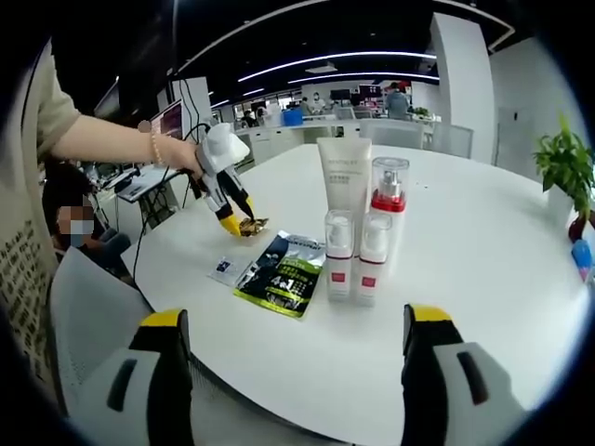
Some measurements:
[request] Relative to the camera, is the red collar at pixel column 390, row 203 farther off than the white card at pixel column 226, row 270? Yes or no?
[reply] no
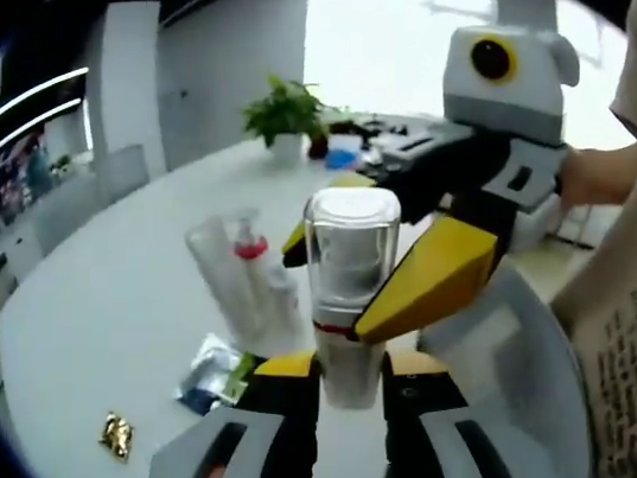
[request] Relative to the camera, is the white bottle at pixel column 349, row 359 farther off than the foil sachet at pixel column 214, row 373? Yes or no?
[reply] no
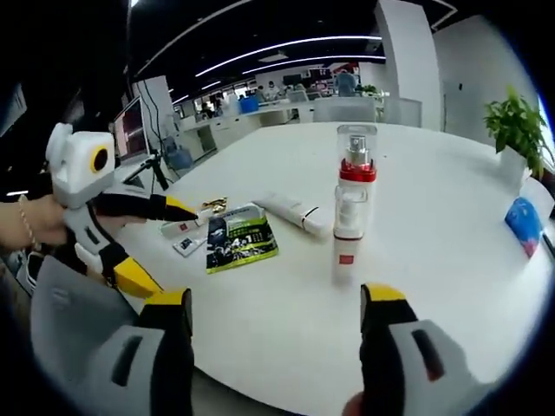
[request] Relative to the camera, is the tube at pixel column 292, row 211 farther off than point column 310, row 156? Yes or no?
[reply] no
